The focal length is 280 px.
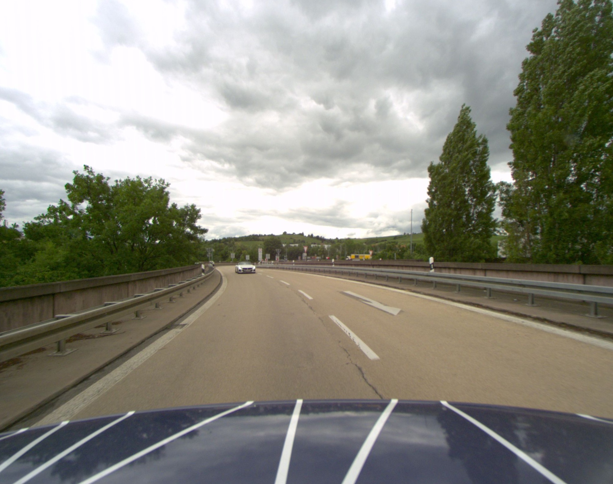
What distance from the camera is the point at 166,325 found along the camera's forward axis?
689 cm

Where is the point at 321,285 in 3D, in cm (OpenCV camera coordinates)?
(80, 250, 1576)

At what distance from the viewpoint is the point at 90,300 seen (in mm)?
6615

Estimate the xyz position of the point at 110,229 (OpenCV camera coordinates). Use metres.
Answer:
(-11.67, -0.67, 16.45)

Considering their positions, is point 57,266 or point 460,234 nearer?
point 57,266

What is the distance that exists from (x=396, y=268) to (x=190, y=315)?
443 inches

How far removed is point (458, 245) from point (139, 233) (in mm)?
25313

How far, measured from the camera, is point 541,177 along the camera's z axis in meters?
18.1

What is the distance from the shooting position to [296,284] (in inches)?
670

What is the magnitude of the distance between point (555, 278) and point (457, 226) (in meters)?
18.1

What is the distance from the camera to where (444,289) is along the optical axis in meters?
11.5

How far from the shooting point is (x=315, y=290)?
13.6m

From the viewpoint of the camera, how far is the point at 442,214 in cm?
2458

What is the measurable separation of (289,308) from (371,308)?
259 cm

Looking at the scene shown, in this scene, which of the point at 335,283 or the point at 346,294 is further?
the point at 335,283

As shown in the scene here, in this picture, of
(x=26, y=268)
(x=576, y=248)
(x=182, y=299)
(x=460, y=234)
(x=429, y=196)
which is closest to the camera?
(x=182, y=299)

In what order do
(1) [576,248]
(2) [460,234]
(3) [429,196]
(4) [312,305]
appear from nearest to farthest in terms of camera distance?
1. (4) [312,305]
2. (1) [576,248]
3. (2) [460,234]
4. (3) [429,196]

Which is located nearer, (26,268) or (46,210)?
(26,268)

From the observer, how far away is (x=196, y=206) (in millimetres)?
25392

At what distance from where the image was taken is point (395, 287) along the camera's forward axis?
12.8m

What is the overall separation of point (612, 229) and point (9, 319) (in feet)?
79.3

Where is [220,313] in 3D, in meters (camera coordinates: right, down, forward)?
(-2.74, 2.28, 8.72)

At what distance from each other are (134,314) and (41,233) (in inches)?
619
